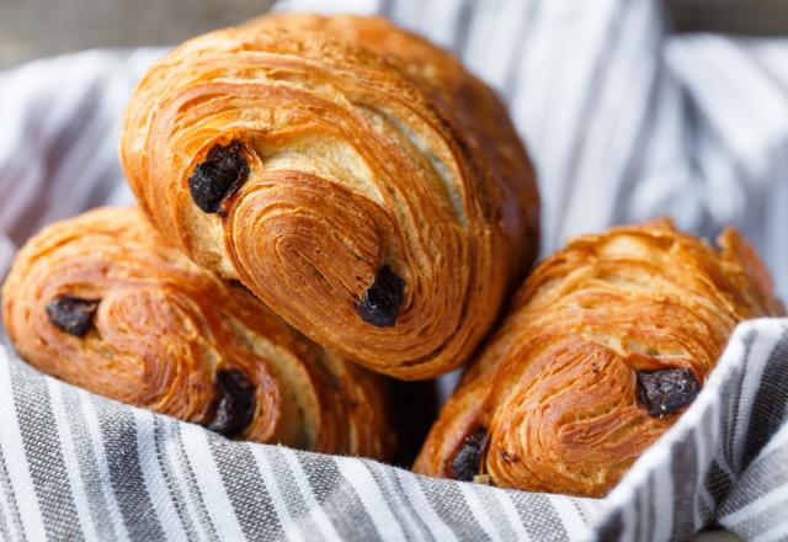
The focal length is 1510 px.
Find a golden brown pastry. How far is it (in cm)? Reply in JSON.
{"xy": [339, 181], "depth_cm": 30.4}
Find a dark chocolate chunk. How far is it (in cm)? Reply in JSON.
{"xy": [218, 176], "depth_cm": 30.5}
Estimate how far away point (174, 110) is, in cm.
31.1
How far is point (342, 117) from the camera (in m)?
0.309
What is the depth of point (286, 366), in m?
0.339
